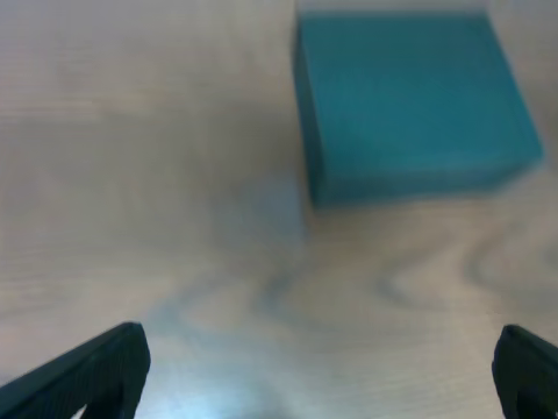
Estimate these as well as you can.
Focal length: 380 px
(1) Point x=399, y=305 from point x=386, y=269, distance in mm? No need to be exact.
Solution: ~36 millimeters
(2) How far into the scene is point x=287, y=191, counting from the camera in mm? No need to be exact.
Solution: ~384 millimeters
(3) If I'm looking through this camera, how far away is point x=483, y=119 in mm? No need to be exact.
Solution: ~317 millimeters
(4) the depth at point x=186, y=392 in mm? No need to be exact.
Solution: ~320 millimeters
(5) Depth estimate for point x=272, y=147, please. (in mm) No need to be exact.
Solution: ~401 millimeters
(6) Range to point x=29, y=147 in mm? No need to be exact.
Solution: ~392 millimeters
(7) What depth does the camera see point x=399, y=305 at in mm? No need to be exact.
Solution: ~347 millimeters
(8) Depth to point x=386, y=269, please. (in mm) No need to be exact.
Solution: ~359 millimeters
